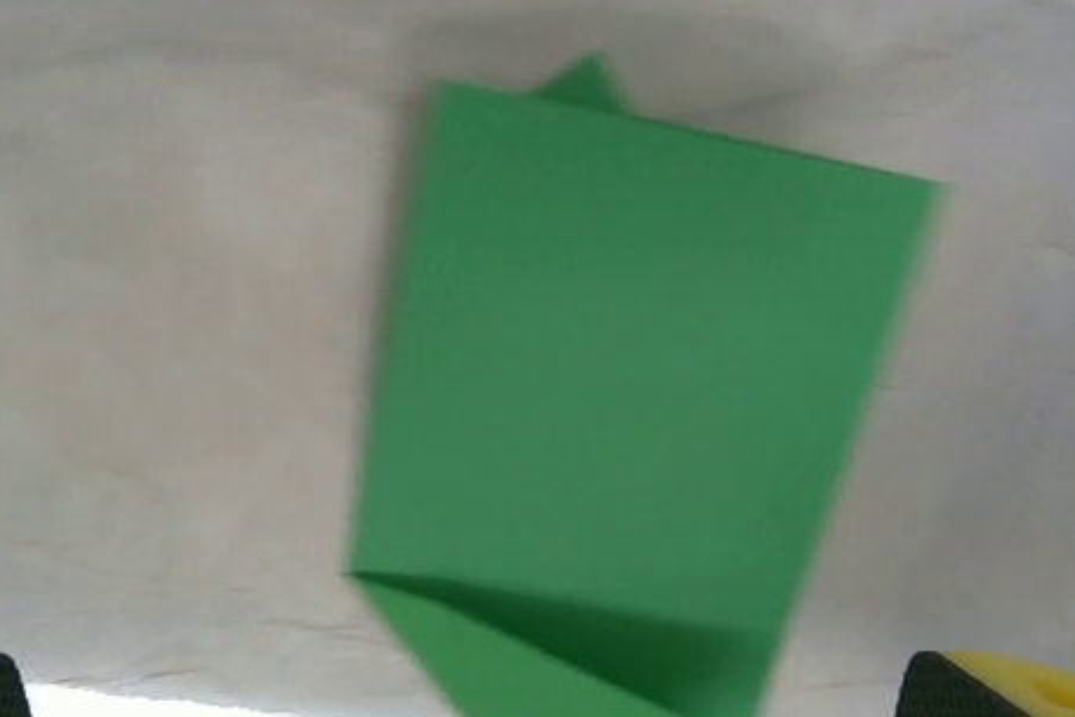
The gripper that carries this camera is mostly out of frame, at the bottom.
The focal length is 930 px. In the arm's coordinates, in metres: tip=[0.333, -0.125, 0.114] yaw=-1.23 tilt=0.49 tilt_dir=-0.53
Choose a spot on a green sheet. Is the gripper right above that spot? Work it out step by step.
Green sheet: at (644, 307)
Going straight down, the gripper lands at: (269, 467)
Offset right in the image ≈ 0.067 m
Offset up in the image ≈ 0.030 m
Image right, in the arm's axes = (cos(yaw), sin(yaw)) = (cos(-1.23), sin(-1.23)) = (0.334, -0.942)
Image up, in the arm's axes = (-sin(yaw), cos(yaw)) = (0.942, 0.334)
Move = offset right * image right + offset up * image up = 0.067 * (0.334, -0.942) + 0.030 * (0.942, 0.334) = (0.051, -0.053) m
Goal = tip + move = (0.333, -0.125) + (0.051, -0.053) = (0.384, -0.178) m
Distance to move = sqrt(0.051^2 + (-0.053)^2) = 0.074 m
Lined up (within 0.02 m)? 0.074 >= 0.02, so no
